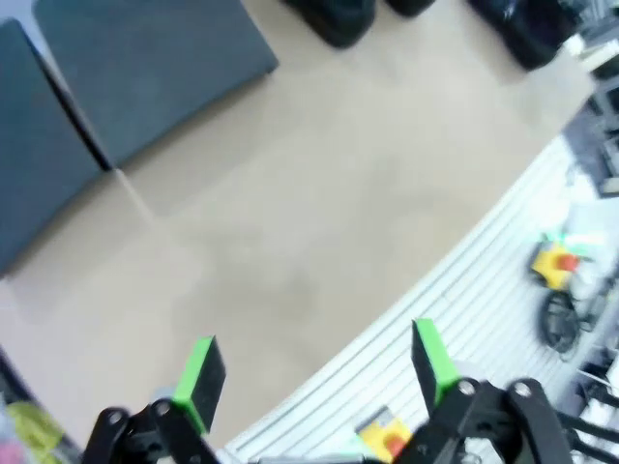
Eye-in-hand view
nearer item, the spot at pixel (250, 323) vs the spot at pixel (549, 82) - the spot at pixel (250, 323)
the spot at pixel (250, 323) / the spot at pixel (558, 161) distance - 0.793 m
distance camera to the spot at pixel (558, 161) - 0.696 m
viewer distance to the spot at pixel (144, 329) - 0.379 m
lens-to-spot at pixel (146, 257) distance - 0.383 m
